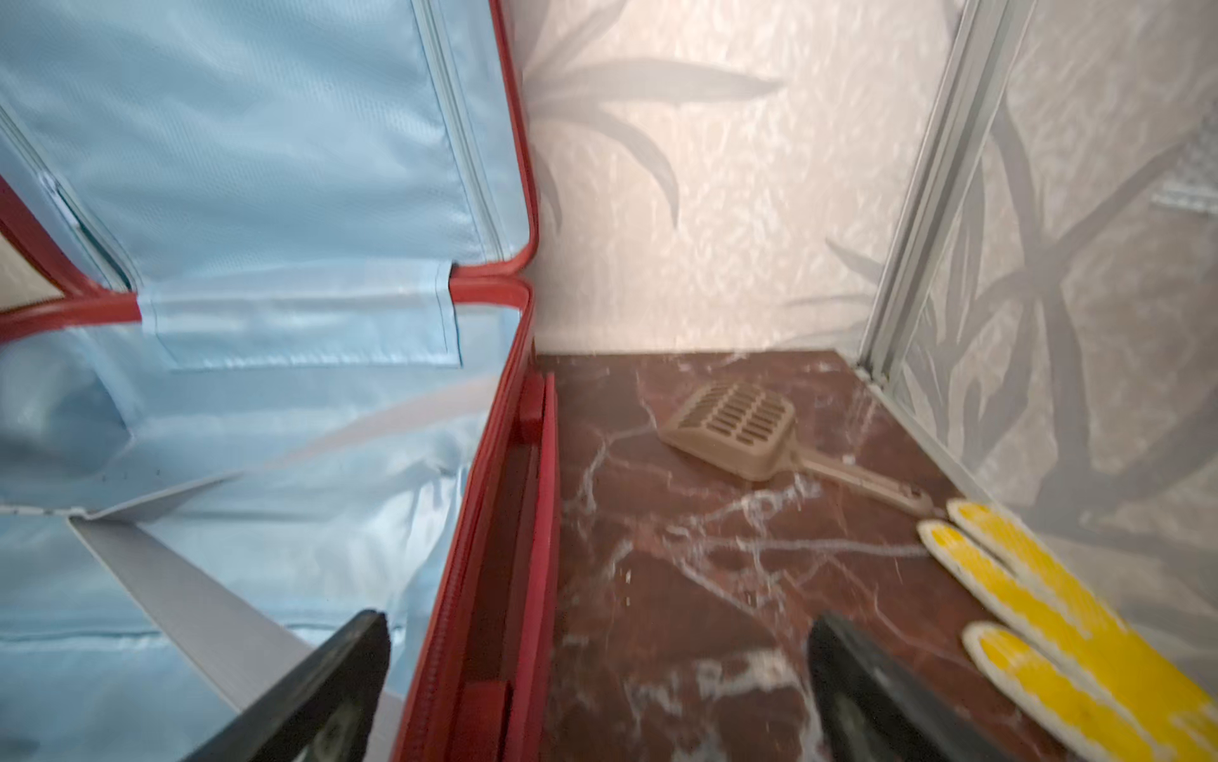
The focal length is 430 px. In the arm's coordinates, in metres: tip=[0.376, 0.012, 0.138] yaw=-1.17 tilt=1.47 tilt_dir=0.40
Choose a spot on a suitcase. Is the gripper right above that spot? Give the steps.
Suitcase: at (281, 435)
Going straight down, the gripper lands: below the image
Offset right in the image ≈ -0.271 m
Offset up in the image ≈ 0.229 m
Image right, in the arm's axes = (cos(yaw), sin(yaw)) = (cos(-1.17), sin(-1.17)) = (0.390, -0.921)
Image up, in the arm's axes = (-sin(yaw), cos(yaw)) = (0.921, 0.390)
Move = offset right * image right + offset up * image up = -0.271 * (0.390, -0.921) + 0.229 * (0.921, 0.390) = (0.105, 0.339) m
New position = tip + move = (0.376, 0.012) + (0.105, 0.339) = (0.481, 0.351) m
Distance to move = sqrt(0.105^2 + 0.339^2) = 0.355 m
Lined up (within 0.02 m)? 0.355 >= 0.02, so no
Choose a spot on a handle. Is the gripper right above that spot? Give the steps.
Handle: at (903, 496)
Going straight down, the gripper lands: below the image
Offset right in the image ≈ 0.212 m
Offset up in the image ≈ 0.165 m
Image right, in the arm's axes = (cos(yaw), sin(yaw)) = (cos(-1.17), sin(-1.17)) = (0.390, -0.921)
Image up, in the arm's axes = (-sin(yaw), cos(yaw)) = (0.921, 0.390)
Move = offset right * image right + offset up * image up = 0.212 * (0.390, -0.921) + 0.165 * (0.921, 0.390) = (0.235, -0.131) m
New position = tip + move = (0.376, 0.012) + (0.235, -0.131) = (0.611, -0.119) m
Distance to move = sqrt(0.235^2 + (-0.131)^2) = 0.269 m
Lined up (within 0.02 m)? 0.269 >= 0.02, so no
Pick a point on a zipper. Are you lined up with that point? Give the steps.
Zipper: at (438, 51)
Going straight down, the gripper lands: below the image
Offset right in the image ≈ -0.099 m
Offset up in the image ≈ 0.285 m
Image right, in the arm's axes = (cos(yaw), sin(yaw)) = (cos(-1.17), sin(-1.17)) = (0.390, -0.921)
Image up, in the arm's axes = (-sin(yaw), cos(yaw)) = (0.921, 0.390)
Move = offset right * image right + offset up * image up = -0.099 * (0.390, -0.921) + 0.285 * (0.921, 0.390) = (0.224, 0.202) m
New position = tip + move = (0.376, 0.012) + (0.224, 0.202) = (0.600, 0.214) m
Distance to move = sqrt(0.224^2 + 0.202^2) = 0.302 m
Lined up (within 0.02 m)? 0.302 >= 0.02, so no
